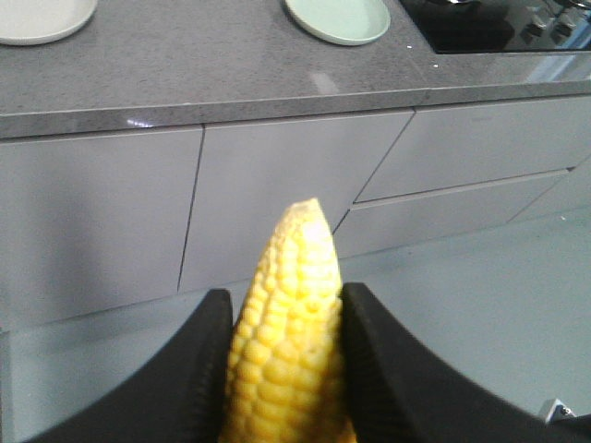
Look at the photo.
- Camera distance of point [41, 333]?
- About 120.4 cm
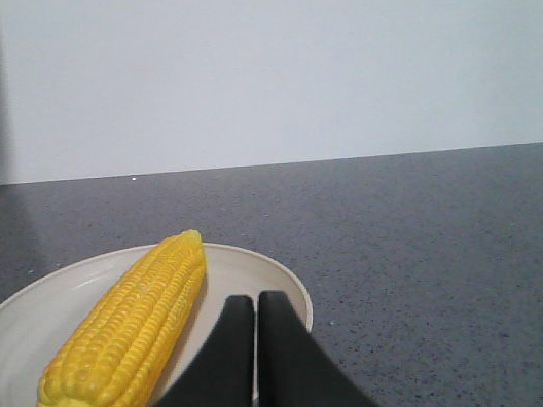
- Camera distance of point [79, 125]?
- About 64.8 cm
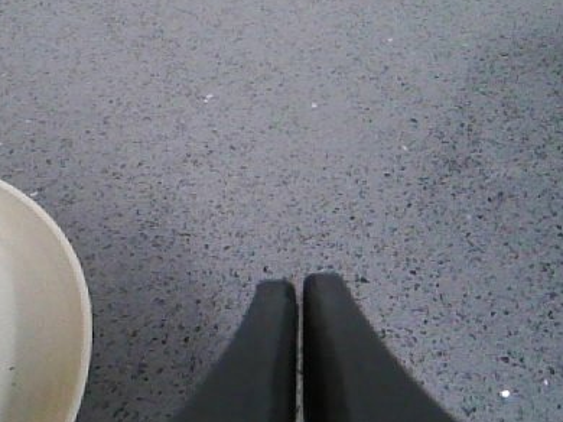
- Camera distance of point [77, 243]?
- About 32.0 cm
